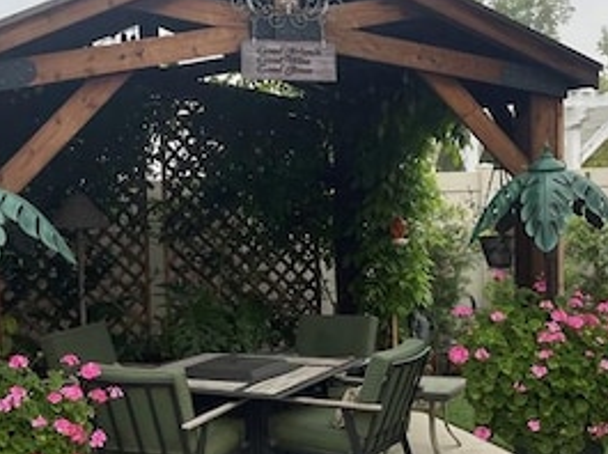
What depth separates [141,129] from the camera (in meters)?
6.98

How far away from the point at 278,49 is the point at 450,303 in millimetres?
4107

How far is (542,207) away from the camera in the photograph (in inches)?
198

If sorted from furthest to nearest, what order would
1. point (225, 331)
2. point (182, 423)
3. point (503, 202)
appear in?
point (225, 331), point (503, 202), point (182, 423)

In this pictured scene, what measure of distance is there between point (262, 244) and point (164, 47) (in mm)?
3091

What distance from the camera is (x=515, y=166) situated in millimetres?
5378

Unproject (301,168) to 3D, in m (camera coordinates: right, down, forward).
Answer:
(-0.02, -0.47, 7.33)

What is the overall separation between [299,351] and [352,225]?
136 cm

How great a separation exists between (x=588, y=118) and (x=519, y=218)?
8.01 meters

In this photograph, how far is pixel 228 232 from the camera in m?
7.22

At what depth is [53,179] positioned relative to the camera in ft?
22.0

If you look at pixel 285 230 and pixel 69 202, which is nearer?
pixel 69 202

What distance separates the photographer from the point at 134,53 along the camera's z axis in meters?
4.36

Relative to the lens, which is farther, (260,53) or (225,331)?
(225,331)

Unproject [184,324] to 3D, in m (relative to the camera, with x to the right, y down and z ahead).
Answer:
(-0.86, 0.70, 6.50)

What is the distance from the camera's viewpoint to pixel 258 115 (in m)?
7.25

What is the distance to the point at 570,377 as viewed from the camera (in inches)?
168

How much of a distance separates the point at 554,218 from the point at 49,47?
296 cm

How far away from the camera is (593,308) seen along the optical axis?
202 inches

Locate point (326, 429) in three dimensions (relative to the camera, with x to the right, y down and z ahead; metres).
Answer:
(0.11, 1.03, 4.56)

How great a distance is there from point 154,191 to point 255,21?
278 cm

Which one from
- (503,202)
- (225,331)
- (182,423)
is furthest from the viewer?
(225,331)
